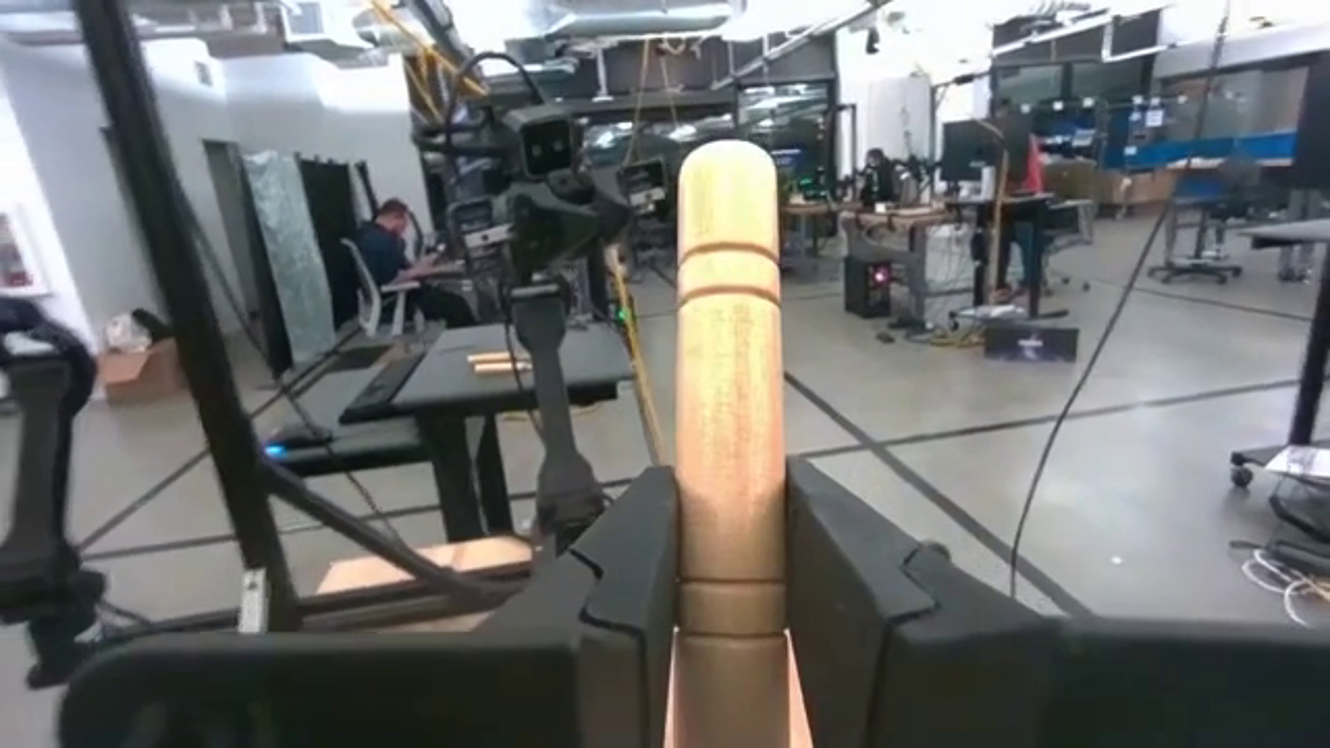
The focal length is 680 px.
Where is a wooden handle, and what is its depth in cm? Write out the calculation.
Location: (732, 672)
Opposite edges: (676, 444), (782, 444)
Size in pixels = 782 - 676 = 106 px
Actual size ≈ 1.5 cm
Depth = focal length × actual size / size in pixels = 680 × 1.5 / 106 = 9.6 cm
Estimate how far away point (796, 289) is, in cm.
674.4
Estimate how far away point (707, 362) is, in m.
0.099
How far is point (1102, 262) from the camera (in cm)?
589.3
